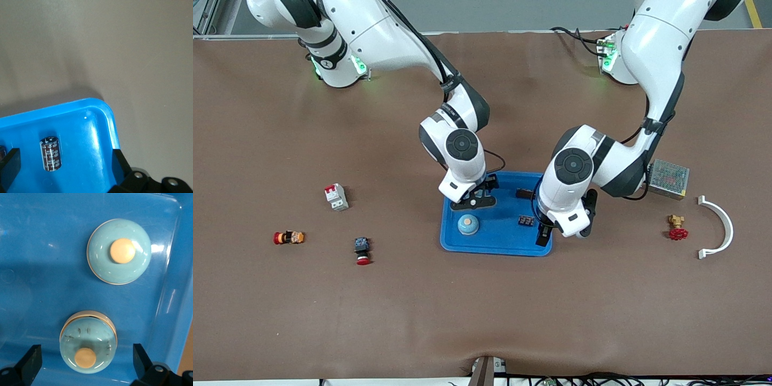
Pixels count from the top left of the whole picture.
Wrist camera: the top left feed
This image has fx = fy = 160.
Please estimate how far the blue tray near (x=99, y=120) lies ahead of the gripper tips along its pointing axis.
~91 millimeters
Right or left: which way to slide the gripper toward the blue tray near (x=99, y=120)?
Right
